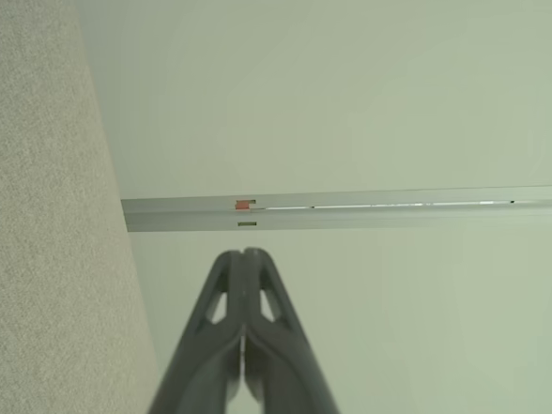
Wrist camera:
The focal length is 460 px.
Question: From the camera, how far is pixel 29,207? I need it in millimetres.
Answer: Pixel 29,207 sits about 267 mm away.

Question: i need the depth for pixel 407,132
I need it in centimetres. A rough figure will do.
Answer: 76 cm from the camera.

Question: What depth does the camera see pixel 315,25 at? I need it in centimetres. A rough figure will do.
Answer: Pixel 315,25 sits about 68 cm away.

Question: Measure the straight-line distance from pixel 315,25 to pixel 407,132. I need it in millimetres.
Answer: Looks like 223 mm.

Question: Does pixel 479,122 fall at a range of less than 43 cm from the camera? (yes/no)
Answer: no

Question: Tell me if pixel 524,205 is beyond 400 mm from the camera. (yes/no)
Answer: yes

